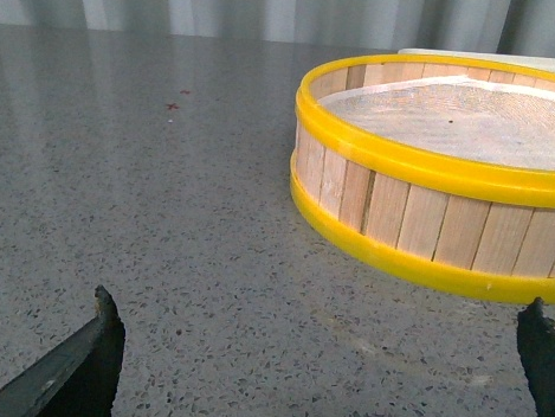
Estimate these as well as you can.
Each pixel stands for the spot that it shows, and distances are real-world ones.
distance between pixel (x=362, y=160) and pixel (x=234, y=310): 0.092 m.
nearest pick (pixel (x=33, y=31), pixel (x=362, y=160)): Pixel (x=362, y=160).
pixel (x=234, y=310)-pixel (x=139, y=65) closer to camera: Pixel (x=234, y=310).
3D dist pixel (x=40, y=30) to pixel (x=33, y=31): 0.014 m.
